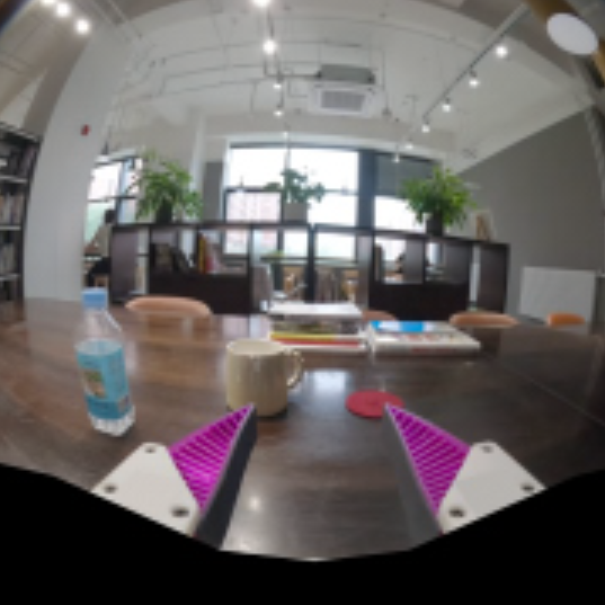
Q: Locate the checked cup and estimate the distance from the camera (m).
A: I can't answer that: there isn't a checked cup in the photo.
